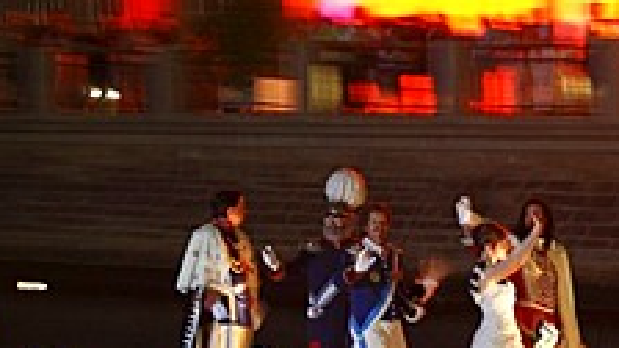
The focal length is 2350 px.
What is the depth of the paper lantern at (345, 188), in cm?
1248.4
